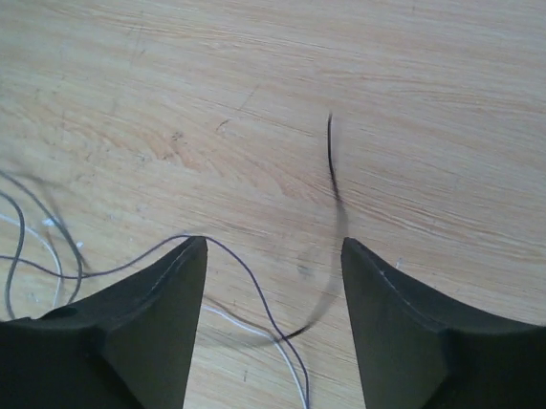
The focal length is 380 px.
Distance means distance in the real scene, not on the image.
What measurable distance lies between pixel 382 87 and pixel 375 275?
0.279 meters

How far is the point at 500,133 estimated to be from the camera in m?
0.317

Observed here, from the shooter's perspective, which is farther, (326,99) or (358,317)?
(326,99)

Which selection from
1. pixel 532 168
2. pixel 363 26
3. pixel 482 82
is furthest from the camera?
pixel 363 26

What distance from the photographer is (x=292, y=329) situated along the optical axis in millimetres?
289

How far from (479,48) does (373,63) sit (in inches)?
3.97

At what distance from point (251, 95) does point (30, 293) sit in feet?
0.832

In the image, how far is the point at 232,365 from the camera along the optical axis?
0.937ft

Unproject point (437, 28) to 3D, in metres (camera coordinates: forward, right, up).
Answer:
(0.350, 0.158, 0.169)

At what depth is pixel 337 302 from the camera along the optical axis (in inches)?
11.46

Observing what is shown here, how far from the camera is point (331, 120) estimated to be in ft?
1.093

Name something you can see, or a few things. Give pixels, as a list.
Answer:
- purple wire (258, 288)
- blurred black strand (329, 145)

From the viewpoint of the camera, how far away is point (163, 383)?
0.321 ft

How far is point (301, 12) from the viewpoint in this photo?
36.7 cm

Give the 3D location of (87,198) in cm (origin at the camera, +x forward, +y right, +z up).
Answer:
(33.2, -16.2, 0.5)

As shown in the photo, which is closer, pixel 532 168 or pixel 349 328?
pixel 349 328

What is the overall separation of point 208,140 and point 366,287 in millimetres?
259

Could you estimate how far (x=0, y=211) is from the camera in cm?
33.6
